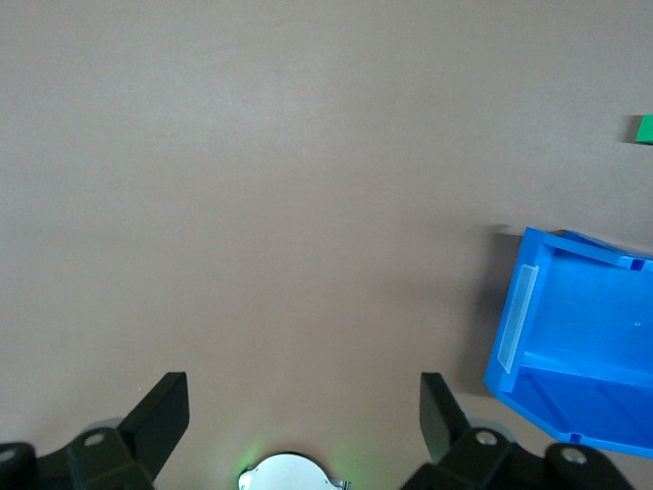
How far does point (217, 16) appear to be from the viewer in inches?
21.51

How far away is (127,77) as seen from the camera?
0.578m

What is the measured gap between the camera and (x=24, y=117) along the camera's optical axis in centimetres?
60.8

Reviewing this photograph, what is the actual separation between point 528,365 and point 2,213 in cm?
88.2

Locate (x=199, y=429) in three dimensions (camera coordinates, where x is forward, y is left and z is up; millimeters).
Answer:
(704, 233, -322)

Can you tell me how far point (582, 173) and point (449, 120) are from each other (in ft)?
0.649

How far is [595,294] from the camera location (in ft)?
1.889

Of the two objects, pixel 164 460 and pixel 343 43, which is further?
pixel 343 43

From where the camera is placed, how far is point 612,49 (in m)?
0.506

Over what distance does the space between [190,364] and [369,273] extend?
348 mm

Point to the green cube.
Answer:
(643,128)

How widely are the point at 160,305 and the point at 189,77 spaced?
0.362 m

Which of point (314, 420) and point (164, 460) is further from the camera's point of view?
point (314, 420)

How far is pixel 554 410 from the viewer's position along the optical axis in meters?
0.529

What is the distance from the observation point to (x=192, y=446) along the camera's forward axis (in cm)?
71.4

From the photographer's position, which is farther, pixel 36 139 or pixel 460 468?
pixel 36 139

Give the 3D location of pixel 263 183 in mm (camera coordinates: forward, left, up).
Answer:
(592, 98, 99)

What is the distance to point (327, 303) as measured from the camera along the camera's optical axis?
625mm
